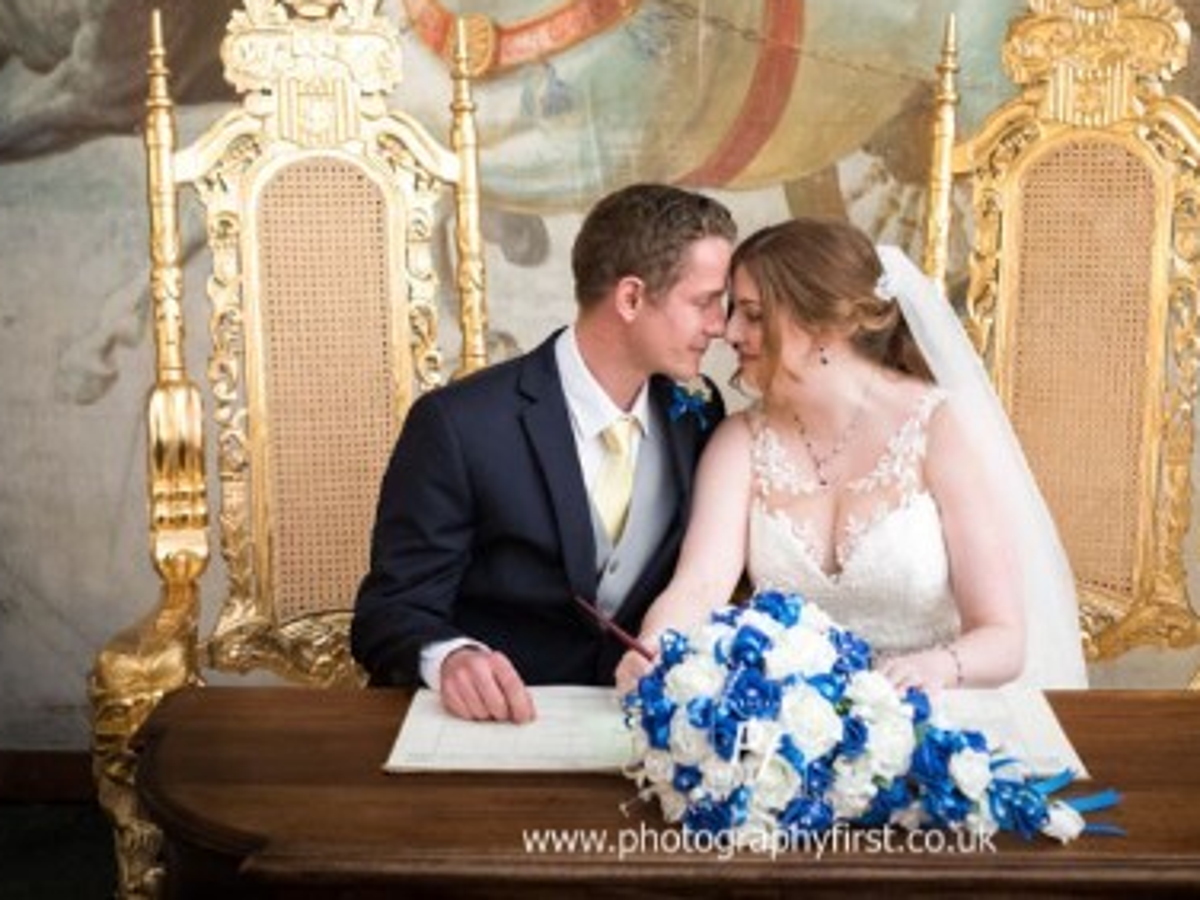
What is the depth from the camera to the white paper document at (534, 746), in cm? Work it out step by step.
Edge pixels: (396, 734), (631, 734)
Real size across the view ~ 32.3 cm
Size in pixels = 631 - 396 = 235 px
Focal length ~ 1670 px
Depth = focal length * real size / size in pixels = 1670 * 32.3 / 235 = 229.5 cm
